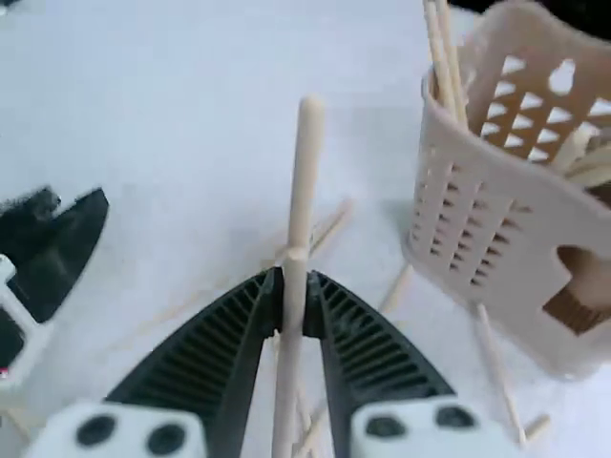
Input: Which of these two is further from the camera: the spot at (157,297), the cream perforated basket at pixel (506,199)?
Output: the spot at (157,297)
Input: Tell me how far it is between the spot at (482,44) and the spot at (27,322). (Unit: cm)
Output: 26.5 centimetres
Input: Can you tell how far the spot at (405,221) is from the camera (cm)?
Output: 34.2 centimetres
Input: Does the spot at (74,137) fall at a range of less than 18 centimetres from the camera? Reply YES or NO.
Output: NO
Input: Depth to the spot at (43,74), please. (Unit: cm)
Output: 48.0 centimetres
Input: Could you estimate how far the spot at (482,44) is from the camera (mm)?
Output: 219 millimetres
